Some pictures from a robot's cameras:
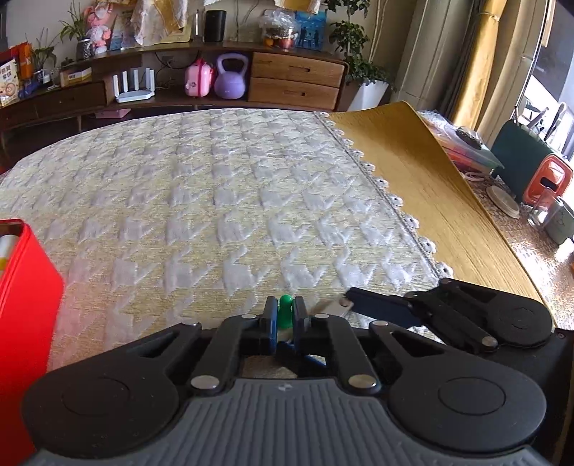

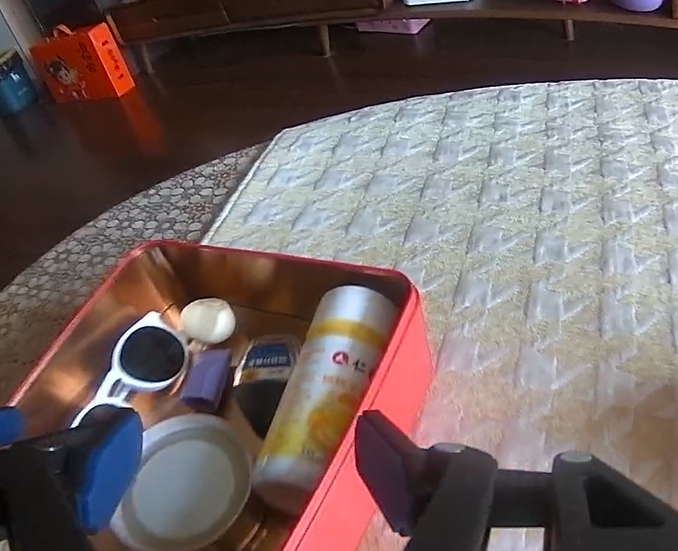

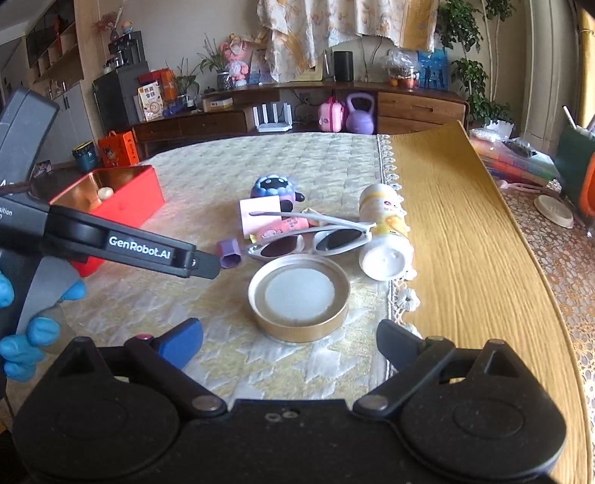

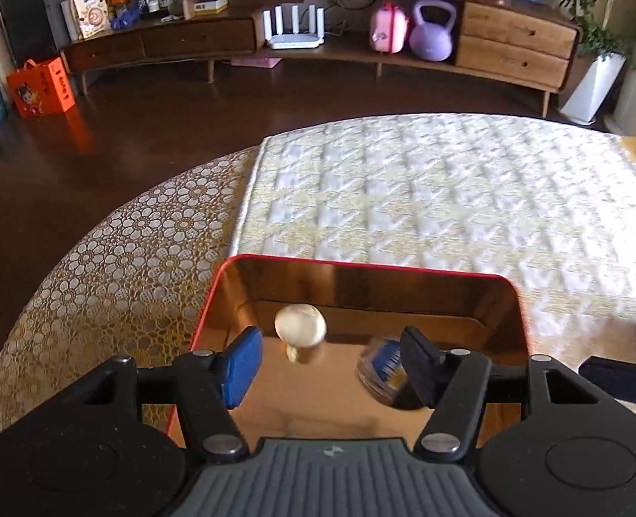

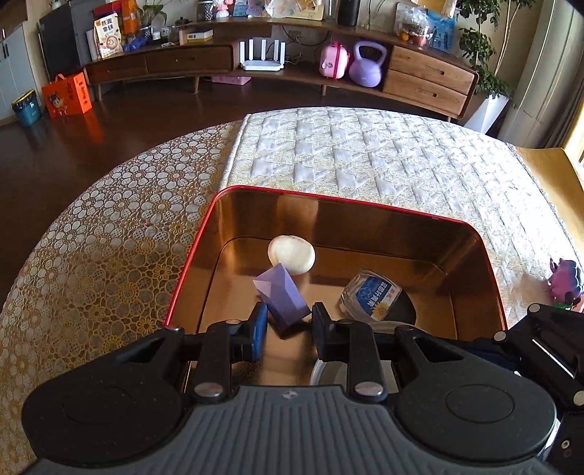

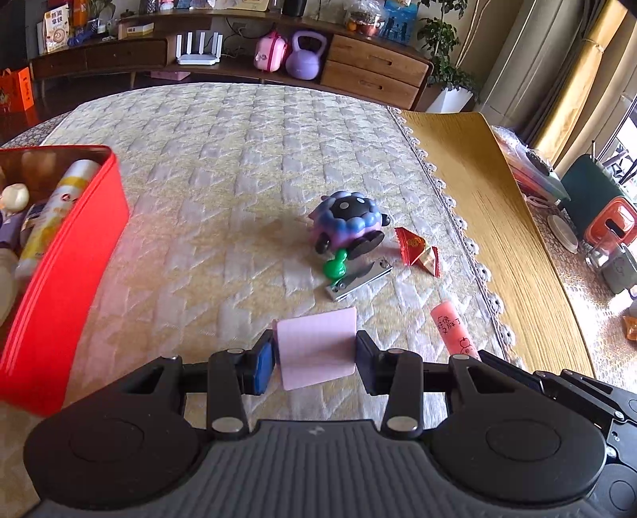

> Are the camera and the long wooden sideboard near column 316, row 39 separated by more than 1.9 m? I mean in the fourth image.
No
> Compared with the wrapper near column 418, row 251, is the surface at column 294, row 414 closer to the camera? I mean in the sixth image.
Yes
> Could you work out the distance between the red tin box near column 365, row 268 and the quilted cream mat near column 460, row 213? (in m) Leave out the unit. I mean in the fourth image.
0.159
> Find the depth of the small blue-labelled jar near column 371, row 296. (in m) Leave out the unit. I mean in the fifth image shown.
0.169
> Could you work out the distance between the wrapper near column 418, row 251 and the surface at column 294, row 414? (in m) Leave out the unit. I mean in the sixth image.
0.156
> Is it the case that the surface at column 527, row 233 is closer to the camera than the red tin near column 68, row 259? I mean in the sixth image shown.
No
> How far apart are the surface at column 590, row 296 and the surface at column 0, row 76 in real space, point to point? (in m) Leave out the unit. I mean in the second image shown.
2.875
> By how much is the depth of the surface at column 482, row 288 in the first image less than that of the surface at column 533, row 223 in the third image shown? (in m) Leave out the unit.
0.173
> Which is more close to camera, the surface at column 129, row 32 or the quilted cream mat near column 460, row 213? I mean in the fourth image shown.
quilted cream mat near column 460, row 213
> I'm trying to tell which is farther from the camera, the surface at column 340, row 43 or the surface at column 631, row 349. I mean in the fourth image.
surface at column 340, row 43
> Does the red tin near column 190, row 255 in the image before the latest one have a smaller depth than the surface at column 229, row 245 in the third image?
Yes
